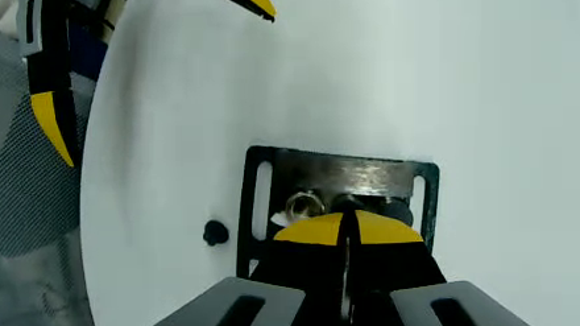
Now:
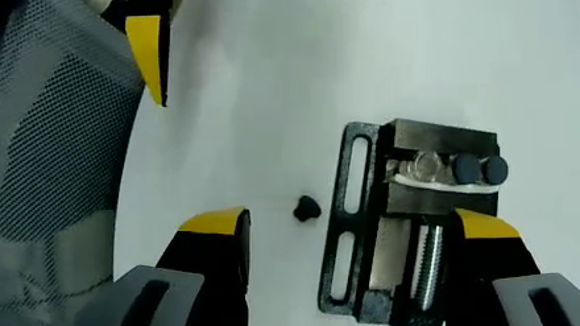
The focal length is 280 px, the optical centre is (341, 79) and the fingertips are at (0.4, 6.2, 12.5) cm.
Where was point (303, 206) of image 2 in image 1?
[210, 231]
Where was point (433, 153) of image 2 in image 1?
[308, 191]
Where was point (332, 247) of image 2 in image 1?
[243, 273]
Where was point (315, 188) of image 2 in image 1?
[224, 213]
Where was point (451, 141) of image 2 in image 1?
[345, 176]
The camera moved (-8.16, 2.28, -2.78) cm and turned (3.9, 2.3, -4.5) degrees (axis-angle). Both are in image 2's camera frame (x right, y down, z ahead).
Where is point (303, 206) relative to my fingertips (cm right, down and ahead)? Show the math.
Same point in image 1: (210, 231)
Lens distortion: too large to triangulate
Estimated depth: about 17.8 cm
Right of the camera: about -2.6 cm
Down from the camera: about 8.7 cm
From the fingertips = (right, down, depth) - fingertips = (-2.6, 8.7, 17.8) - (0.4, 6.2, 12.5) = (-3.0, 2.5, 5.3) cm
Between the fingers? no
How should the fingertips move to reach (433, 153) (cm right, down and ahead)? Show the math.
Same point in image 1: (308, 191)
Lens distortion: small
With the camera's turn undone = (308, 191) rotated by (-3.9, -2.3, 4.5) degrees = (286, 211)
Disparity in x = 286 - 433 = -147 px
Pixels from centre = 286 - 341 = -55 px
Depth = (focal length * move right - pixels from centre * move ahead) / disparity = (280 * (-8.16) - (-55) * (-2.78)) / (-147) = (-2284.8 - 152.9) / (-147) = -2437.7 / (-147) = 16.6 cm
Right of the camera: about 5.7 cm
Down from the camera: about 4.7 cm
From the fingertips = (right, down, depth) - fingertips = (5.7, 4.7, 16.6) - (0.4, 6.2, 12.5) = (5.3, -1.5, 4.1) cm
Between the fingers? no
